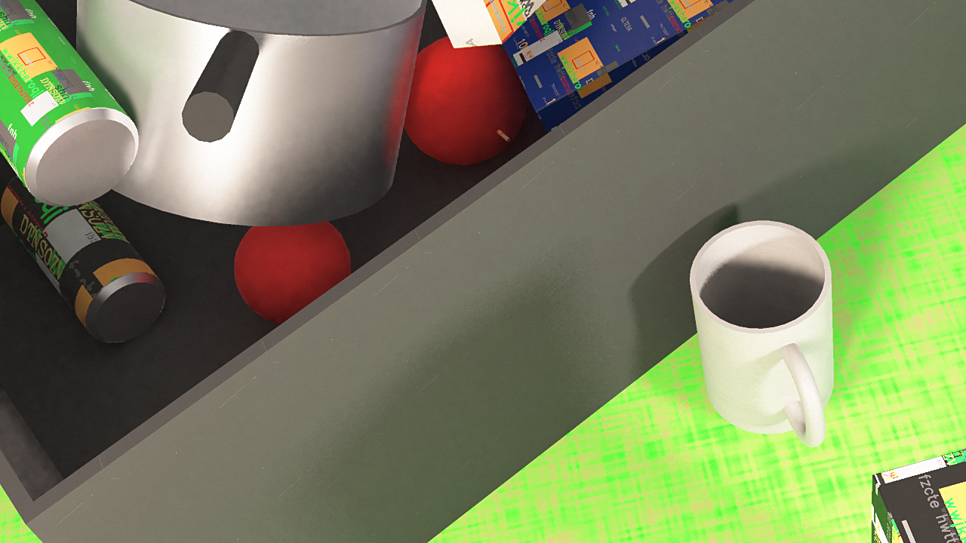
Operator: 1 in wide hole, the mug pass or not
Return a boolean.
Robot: false
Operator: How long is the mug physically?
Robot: 4.7 in
